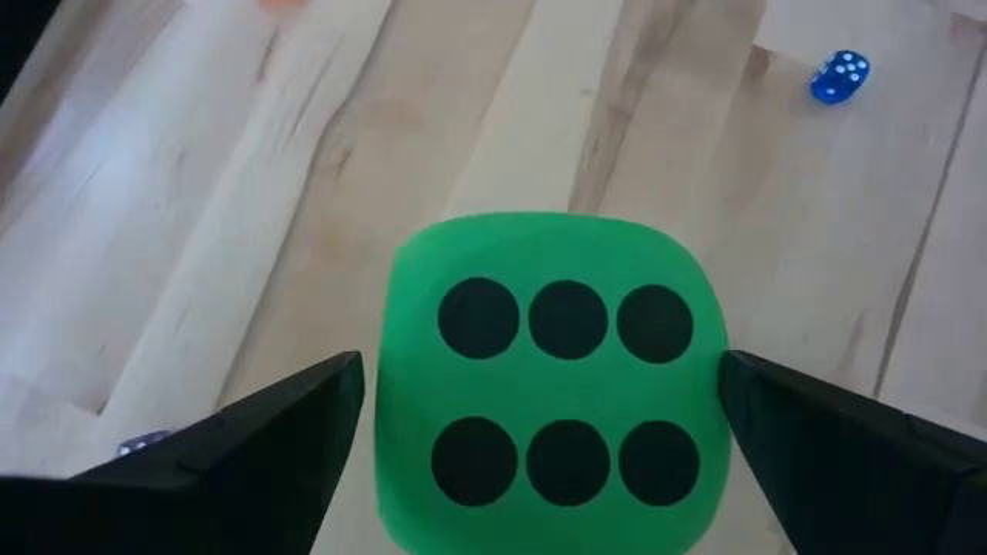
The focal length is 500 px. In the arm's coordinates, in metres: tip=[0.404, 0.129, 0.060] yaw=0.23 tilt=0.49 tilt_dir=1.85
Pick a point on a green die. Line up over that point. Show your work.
Green die: at (552, 432)
Going straight down, the gripper lands at: (543, 368)
Error right in the image ≈ 0.001 m
Error up in the image ≈ -0.013 m
Image right, in the arm's axes = (cos(yaw), sin(yaw)) = (cos(0.23), sin(0.23)) = (0.974, 0.228)
Image up, in the arm's axes = (-sin(yaw), cos(yaw)) = (-0.228, 0.974)
Move = error right × image right + error up × image up = 0.001 × (0.974, 0.228) + (-0.013) × (-0.228, 0.974) = (0.004, -0.012) m
Target = tip + move = (0.404, 0.129) + (0.004, -0.012) = (0.408, 0.117) m
Length of the move = √(0.004² + (-0.012)²) = 0.013 m
Lined up to begin with (within 0.02 m)? 0.013 < 0.02, so yes
